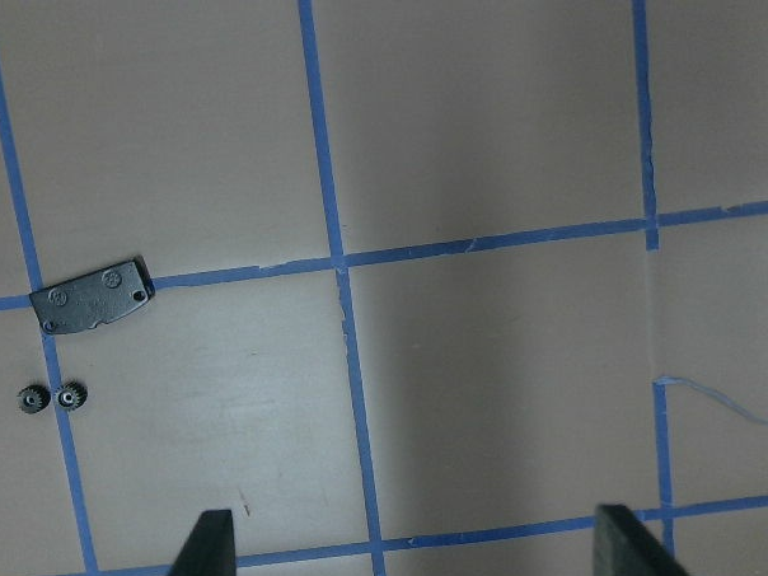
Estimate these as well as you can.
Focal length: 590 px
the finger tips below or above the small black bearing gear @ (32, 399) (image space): Below.
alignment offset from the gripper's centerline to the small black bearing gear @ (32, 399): 10.9 in left, 1.9 in down.
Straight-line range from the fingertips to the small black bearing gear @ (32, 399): 16.3 in.
